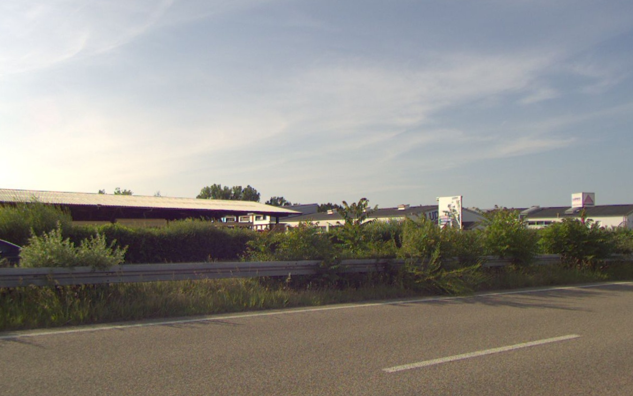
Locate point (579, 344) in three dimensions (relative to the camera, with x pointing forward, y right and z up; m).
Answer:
(7.34, 3.38, -1.85)

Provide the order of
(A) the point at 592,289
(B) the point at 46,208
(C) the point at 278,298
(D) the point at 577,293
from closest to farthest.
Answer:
(C) the point at 278,298, (D) the point at 577,293, (A) the point at 592,289, (B) the point at 46,208

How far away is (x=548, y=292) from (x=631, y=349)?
19.5 feet

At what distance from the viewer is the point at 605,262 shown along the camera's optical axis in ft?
62.7

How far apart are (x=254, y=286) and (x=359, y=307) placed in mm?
2280

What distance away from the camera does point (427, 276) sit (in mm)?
13103

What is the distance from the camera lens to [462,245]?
51.2ft

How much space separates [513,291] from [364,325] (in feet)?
20.5

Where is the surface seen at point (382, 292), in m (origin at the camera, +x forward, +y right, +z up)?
(11.91, 1.42, -2.02)

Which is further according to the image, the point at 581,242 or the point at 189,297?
the point at 581,242

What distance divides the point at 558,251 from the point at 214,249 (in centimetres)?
2166

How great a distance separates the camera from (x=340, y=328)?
7.74m

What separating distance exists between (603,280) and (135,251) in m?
23.9

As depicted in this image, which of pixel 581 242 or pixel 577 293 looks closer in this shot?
pixel 577 293

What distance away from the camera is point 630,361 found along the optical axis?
257 inches

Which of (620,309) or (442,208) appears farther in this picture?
(442,208)

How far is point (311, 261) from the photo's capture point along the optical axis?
12.0 meters

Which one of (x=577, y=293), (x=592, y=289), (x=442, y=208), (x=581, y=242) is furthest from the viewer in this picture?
(x=442, y=208)

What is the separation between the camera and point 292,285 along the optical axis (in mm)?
11577

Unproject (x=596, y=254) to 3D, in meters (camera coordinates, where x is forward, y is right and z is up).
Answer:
(20.07, 9.75, -1.94)

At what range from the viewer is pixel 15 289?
25.8 ft

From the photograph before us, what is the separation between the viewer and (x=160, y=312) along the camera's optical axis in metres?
8.37

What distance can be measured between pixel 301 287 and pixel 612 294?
7277mm
